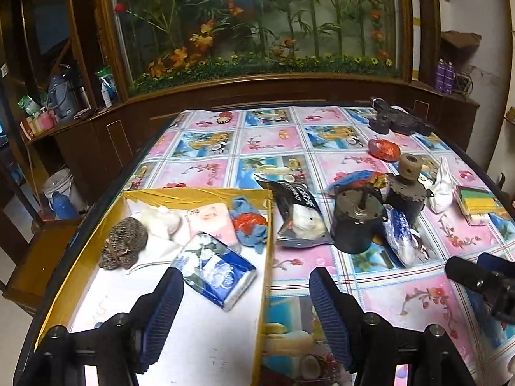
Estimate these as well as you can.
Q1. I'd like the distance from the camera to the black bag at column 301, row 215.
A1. 259 millimetres

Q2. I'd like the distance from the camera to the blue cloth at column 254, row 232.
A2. 258 millimetres

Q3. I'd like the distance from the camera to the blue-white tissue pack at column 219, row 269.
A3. 223 millimetres

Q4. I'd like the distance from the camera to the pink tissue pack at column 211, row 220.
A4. 287 millimetres

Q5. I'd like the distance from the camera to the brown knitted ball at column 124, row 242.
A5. 251 millimetres

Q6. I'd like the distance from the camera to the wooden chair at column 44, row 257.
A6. 645 millimetres

